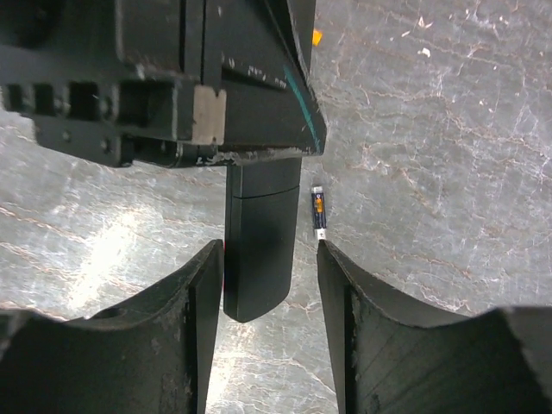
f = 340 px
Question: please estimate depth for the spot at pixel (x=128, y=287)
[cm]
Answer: around 25.9cm

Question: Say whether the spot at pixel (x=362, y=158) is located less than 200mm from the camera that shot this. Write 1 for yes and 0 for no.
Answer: 0

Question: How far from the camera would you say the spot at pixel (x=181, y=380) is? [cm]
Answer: around 8.2cm

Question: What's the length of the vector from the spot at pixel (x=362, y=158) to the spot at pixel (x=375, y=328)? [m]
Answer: around 0.223m

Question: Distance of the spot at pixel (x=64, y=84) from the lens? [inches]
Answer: around 2.5in

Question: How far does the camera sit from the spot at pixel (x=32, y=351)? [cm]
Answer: around 3.7cm

